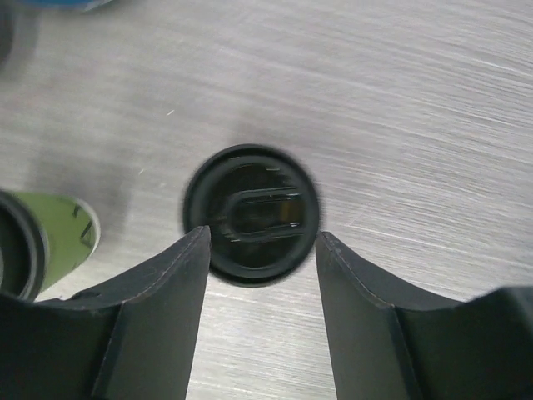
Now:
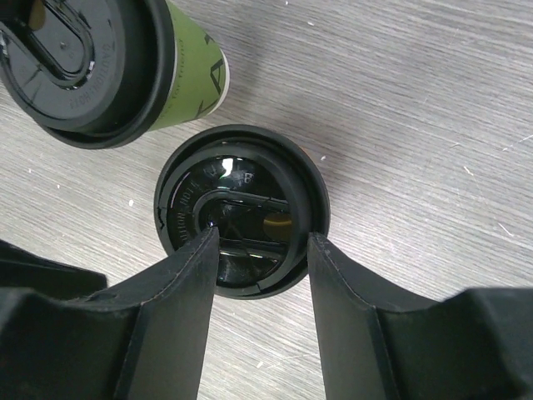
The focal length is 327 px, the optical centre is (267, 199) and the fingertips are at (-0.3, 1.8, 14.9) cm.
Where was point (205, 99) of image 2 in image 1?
[77, 259]
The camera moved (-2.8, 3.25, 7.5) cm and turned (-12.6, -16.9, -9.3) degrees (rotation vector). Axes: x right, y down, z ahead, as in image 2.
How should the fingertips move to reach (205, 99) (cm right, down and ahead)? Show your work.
Same point in image 1: (77, 259)
Lens distortion: small
Without the rotation = (77, 259) rotated by (12.6, 16.9, 9.3) degrees = (190, 163)
Parallax in y = 163 - 99 = 64 px
Pixels from centre = 163 - 199 = -36 px
Depth = (focal length × move down - pixels from centre × move ahead) / parallax = (327 × 3.25 - (-36) × 7.5) / 64 = (1062.75 - (-270)) / 64 = 1332.75 / 64 = 20.8 cm
Right of the camera = (x - centre x) × depth / focal length = (205 - 267) × 20.8 / 327 = -3.9 cm
Down from the camera = (y - centre y) × depth / focal length = (99 - 199) × 20.8 / 327 = -6.4 cm
From the fingertips = (right, down, depth) - fingertips = (-3.9, -6.4, 20.8) - (-0.3, 1.8, 14.9) = (-3.6, -8.2, 5.9) cm
If I closed now, would that point be between the fingertips? no
